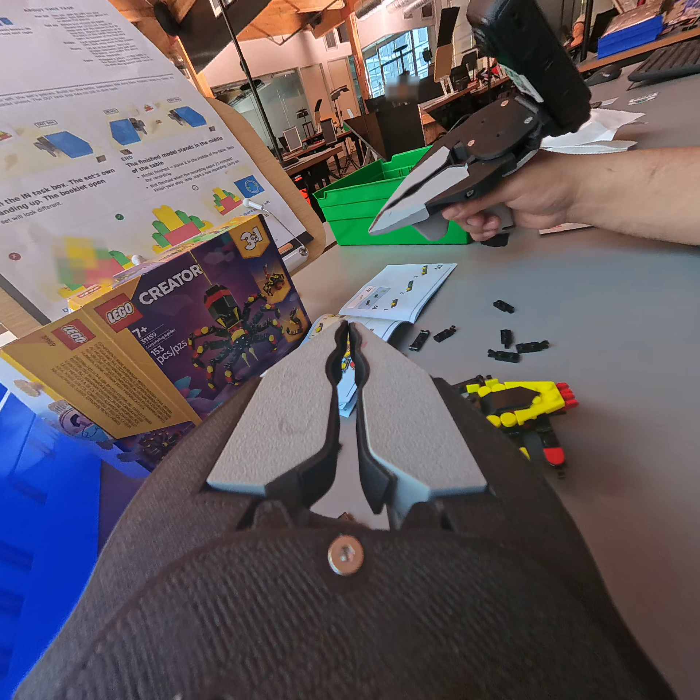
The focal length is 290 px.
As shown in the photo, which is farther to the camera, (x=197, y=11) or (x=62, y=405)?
(x=197, y=11)

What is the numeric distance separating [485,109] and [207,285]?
289 millimetres

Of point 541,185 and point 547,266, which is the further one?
point 547,266

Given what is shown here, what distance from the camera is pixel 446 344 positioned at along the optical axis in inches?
10.49

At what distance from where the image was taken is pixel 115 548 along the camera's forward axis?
0.177 feet

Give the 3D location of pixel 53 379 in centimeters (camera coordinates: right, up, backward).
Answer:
(-18.7, -1.9, -18.5)

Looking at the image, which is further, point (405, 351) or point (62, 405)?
point (405, 351)

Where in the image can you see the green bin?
(378, 197)

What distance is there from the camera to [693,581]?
0.380 ft

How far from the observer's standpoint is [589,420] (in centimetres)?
17.6

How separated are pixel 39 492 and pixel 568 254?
0.492 metres

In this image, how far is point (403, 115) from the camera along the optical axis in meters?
1.334

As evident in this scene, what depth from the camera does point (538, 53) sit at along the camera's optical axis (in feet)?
0.640

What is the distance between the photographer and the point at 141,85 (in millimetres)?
330

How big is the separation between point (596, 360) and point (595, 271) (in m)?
0.127

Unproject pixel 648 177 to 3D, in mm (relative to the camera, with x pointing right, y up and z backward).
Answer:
(233, 135, -229)

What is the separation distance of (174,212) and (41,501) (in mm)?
277

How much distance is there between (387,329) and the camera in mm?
277

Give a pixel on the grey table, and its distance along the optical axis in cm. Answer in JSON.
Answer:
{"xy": [606, 288], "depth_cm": 26.0}
